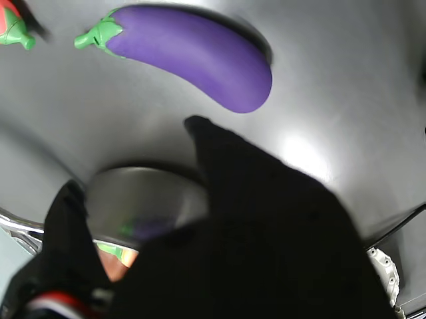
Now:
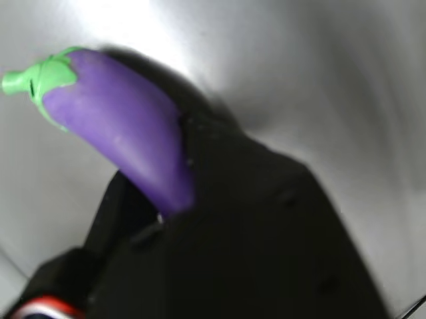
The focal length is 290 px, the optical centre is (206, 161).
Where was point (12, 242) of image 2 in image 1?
[63, 133]
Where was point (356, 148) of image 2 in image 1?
[336, 41]
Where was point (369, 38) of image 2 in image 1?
out of view
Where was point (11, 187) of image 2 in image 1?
[69, 82]
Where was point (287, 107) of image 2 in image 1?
[282, 9]
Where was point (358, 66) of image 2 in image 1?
out of view
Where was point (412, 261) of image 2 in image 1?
[402, 156]
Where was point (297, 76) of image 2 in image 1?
out of view
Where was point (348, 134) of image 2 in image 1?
[329, 31]
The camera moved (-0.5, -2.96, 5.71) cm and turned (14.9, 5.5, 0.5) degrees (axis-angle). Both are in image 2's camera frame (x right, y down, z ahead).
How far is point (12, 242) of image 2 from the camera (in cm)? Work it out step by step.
Match in image 1: (63, 133)
Lens distortion: too large to triangulate
Depth by eye ≈ 18.6 cm
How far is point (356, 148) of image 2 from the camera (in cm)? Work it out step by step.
Match in image 1: (336, 41)
Lens distortion: too large to triangulate
Depth by eye ≈ 13.0 cm
